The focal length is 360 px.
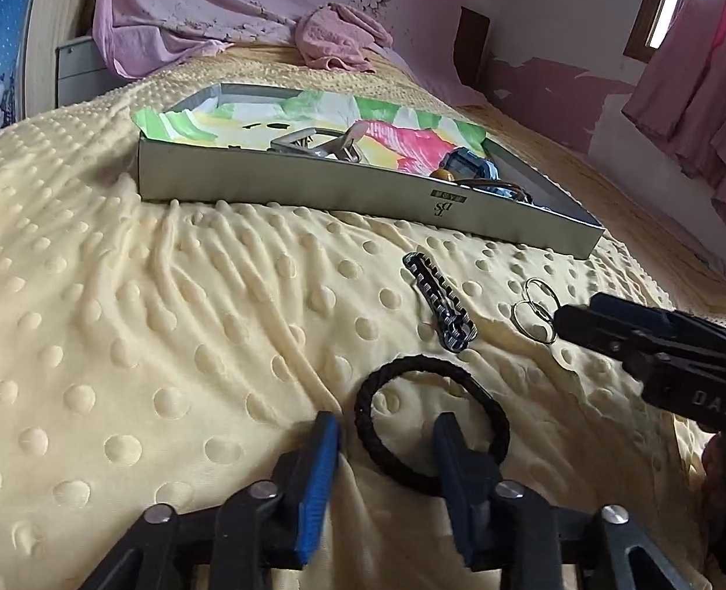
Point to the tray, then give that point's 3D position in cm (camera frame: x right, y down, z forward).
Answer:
[368,206], at (0.3, -5.1, 20.2)

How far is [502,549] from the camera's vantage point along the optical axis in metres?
0.055

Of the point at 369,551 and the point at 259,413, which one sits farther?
the point at 259,413

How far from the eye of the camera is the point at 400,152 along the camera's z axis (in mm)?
348

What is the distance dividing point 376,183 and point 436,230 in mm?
49

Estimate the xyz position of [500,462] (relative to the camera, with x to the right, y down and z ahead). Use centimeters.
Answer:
(4.7, 5.6, 10.6)

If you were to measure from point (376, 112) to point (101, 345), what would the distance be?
38.6cm

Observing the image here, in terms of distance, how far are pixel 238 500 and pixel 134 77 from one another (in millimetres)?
1348

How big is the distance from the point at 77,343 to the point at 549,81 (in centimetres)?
170.0

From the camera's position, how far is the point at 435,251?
0.192 metres

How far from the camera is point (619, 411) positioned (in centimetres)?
13.1

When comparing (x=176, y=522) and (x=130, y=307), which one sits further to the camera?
(x=130, y=307)

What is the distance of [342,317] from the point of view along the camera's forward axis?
14.0cm

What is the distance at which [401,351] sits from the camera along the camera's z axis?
139 millimetres

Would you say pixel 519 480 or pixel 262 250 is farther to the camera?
pixel 262 250

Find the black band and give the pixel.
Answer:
(432, 421)

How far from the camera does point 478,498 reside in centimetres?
6.9

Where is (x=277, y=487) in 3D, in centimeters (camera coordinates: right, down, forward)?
(-2.0, 4.4, 7.3)

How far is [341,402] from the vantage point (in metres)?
0.116
